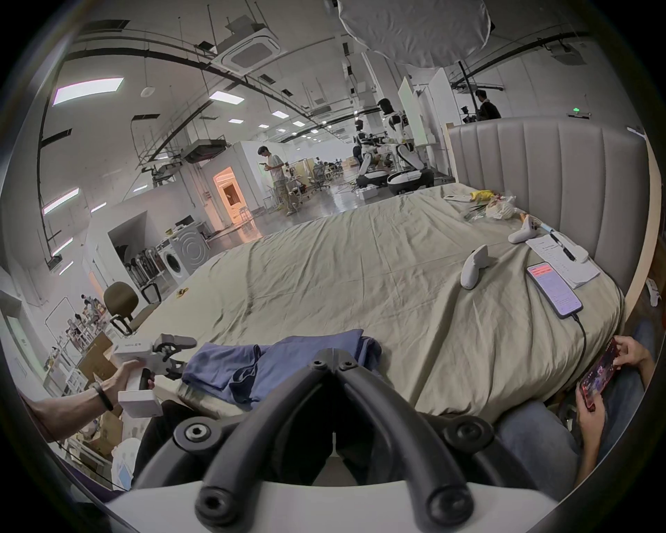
i need the depth for the point at (498, 233)

46.2 cm

Guess how far the point at (437, 231) is from the lens.

59.8 cm

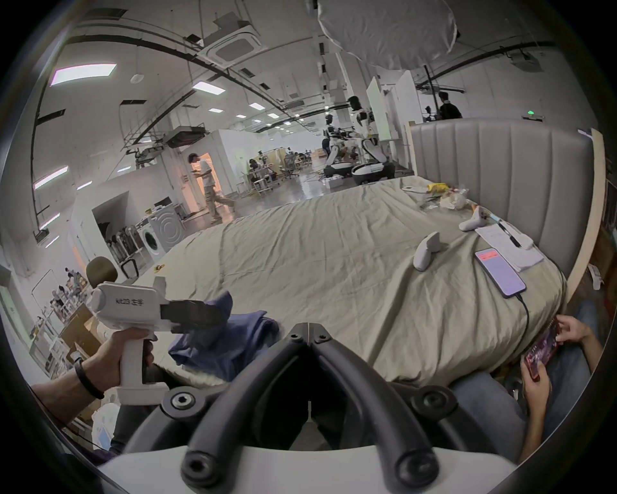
i need the depth for the point at (257, 325)

32.7 cm

Guess how far the point at (310, 120) is from the lens.

582.0 cm

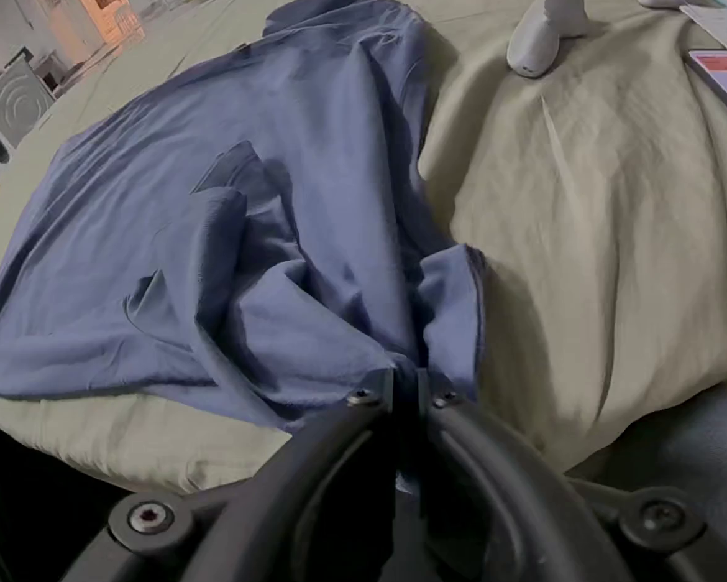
i need the depth for the point at (438, 81)

23.5 cm

Guess how far the point at (598, 321) is from the lens.

13.2 cm

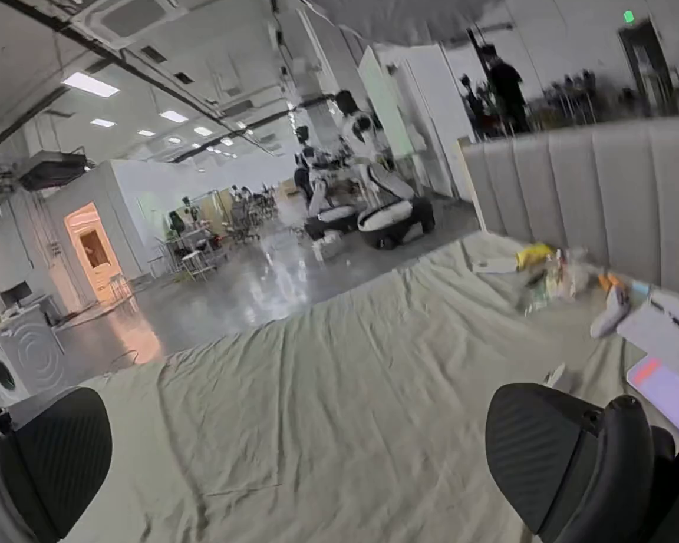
i need the depth for the point at (223, 354)

110.8 cm

Guess how far the point at (398, 396) is from the lens.

65.8 cm

